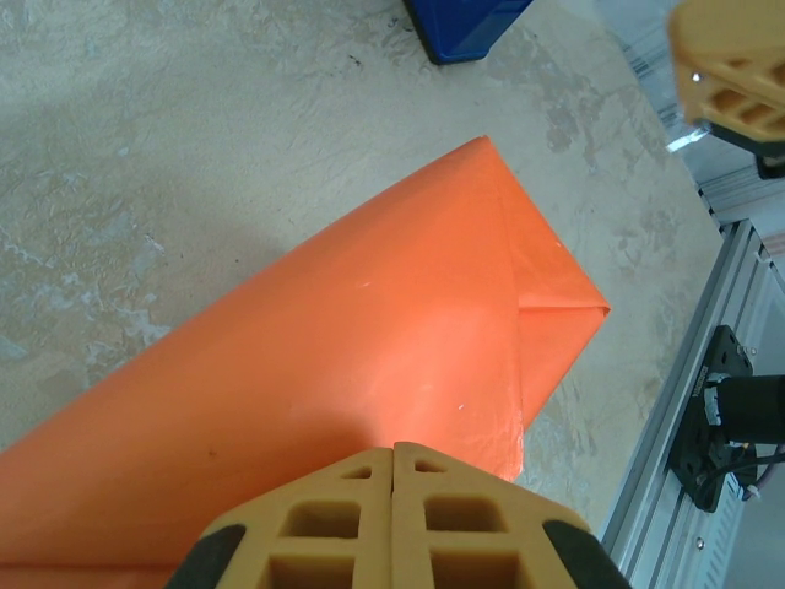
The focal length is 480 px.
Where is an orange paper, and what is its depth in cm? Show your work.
Pixel: (432, 318)
Opposite edges: (103, 566), (567, 252)
Apparent span = sqrt((567 - 103)^2 + (566 - 252)^2) = 560 px
Physical span: about 13.1 cm
Distance from the camera = focal length * physical span / apparent span = 480 * 13.1 / 560 = 11.2 cm
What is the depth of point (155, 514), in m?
0.078
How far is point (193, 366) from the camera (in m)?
0.085
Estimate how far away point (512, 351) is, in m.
0.117
